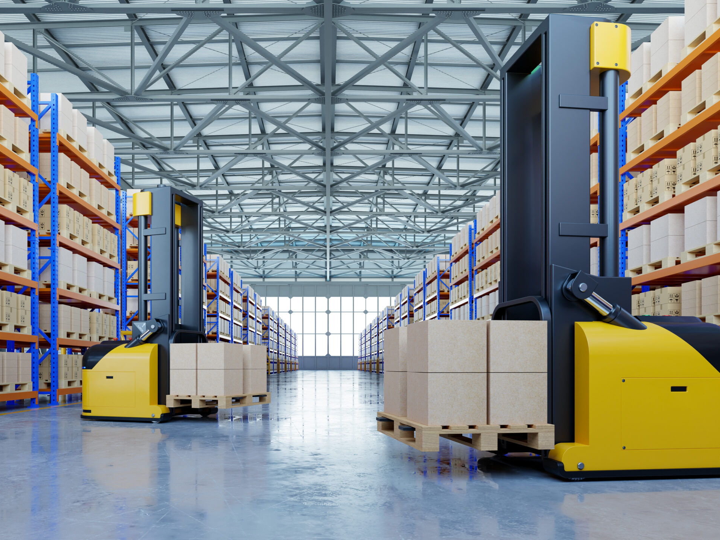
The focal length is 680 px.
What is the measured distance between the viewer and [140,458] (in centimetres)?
450

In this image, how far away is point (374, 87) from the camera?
53.2ft

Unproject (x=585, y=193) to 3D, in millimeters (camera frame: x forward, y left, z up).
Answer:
(4182, -1359, 463)

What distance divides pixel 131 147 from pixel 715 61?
616 inches

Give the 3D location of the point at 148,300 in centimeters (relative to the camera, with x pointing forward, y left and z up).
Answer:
(767, 241, -35)

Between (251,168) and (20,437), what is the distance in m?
17.8

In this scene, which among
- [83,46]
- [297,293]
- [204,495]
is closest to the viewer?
[204,495]

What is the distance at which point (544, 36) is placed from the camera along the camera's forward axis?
13.9 feet

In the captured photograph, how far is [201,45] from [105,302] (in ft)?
16.8

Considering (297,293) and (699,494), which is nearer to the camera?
(699,494)

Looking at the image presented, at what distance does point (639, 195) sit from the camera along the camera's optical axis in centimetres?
820

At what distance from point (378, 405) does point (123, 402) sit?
12.5 ft

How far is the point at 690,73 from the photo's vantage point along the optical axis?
24.9 feet

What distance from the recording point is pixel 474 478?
3827 millimetres

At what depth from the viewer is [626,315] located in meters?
3.96

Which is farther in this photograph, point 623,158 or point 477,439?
point 623,158

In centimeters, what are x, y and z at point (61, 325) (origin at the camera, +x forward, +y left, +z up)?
(981, 438, -82)

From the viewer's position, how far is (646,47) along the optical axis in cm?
810

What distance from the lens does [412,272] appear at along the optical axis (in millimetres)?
44837

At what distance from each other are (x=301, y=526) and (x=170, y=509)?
2.20 feet

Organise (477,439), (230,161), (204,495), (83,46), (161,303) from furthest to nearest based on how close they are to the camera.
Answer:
(230,161), (83,46), (161,303), (477,439), (204,495)

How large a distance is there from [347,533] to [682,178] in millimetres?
6150

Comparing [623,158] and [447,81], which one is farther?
[447,81]
